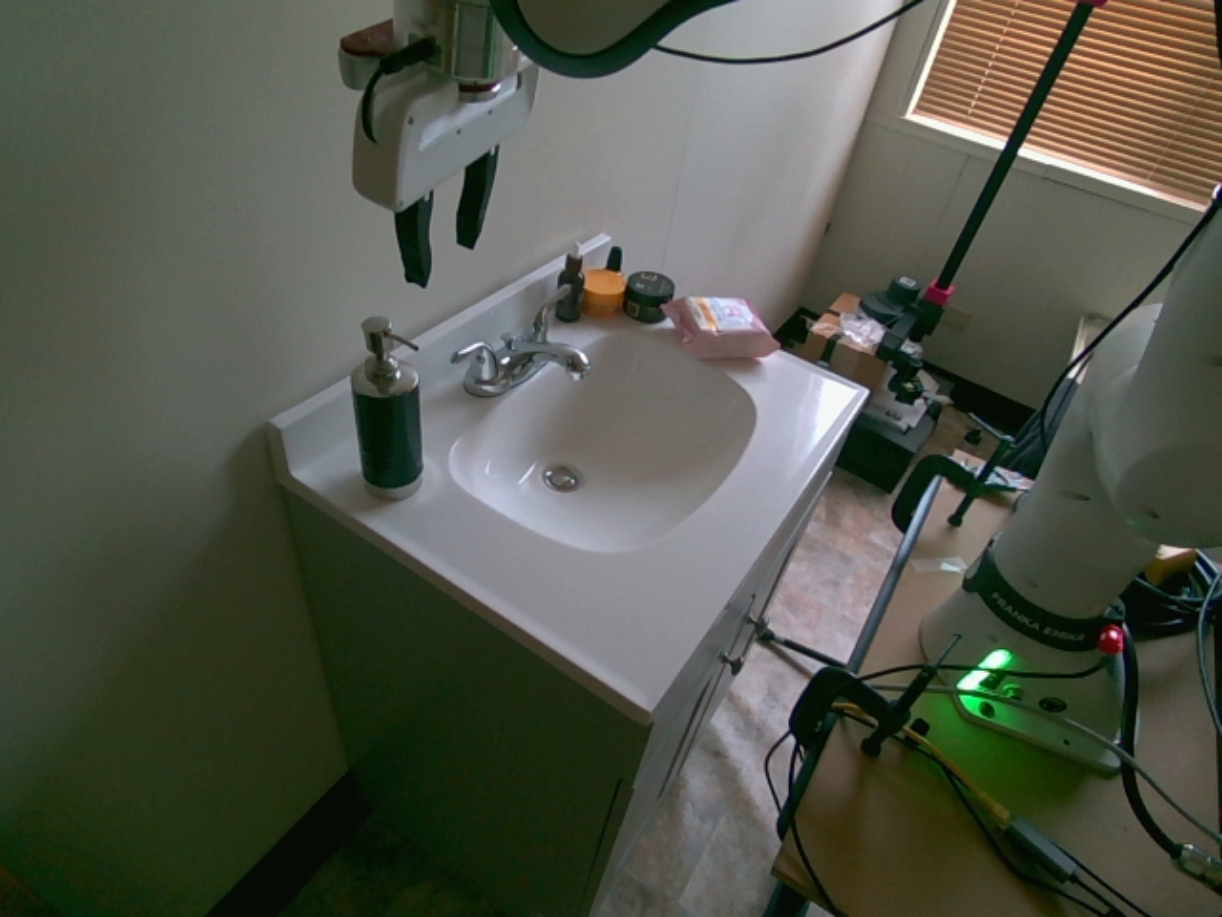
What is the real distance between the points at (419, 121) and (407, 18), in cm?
6.6
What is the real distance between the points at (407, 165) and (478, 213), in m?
0.157
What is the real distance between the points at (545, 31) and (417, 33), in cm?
14.2
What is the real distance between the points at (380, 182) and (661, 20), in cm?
21.8
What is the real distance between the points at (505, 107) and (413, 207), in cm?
11.5
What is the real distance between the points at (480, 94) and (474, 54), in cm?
3.6
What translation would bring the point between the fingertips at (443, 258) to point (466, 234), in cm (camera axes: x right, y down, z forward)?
1.6, -2.8, 2.3
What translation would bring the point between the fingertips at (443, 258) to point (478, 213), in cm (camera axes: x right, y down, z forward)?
3.0, -4.1, 0.3
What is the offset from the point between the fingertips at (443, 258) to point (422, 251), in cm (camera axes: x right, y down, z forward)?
-0.3, 1.0, -6.2
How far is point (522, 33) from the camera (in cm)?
40.8
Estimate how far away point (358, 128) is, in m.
0.494
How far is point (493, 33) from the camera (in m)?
0.493
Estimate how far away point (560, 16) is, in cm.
39.0
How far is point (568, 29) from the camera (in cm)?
39.5
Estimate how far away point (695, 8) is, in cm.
39.5
